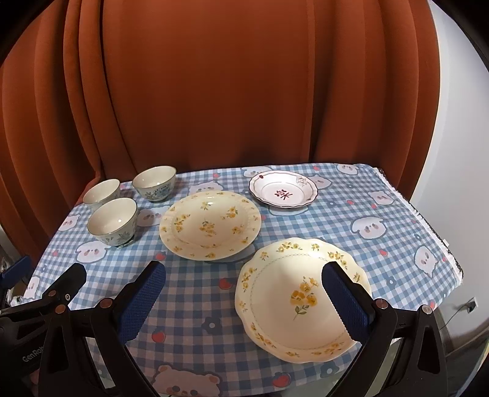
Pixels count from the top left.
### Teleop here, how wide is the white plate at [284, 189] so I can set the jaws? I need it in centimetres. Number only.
17.1

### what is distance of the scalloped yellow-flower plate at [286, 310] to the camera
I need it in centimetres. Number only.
24.3

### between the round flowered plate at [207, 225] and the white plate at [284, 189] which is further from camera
white plate

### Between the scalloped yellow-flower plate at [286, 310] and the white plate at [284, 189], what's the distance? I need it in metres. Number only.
0.328

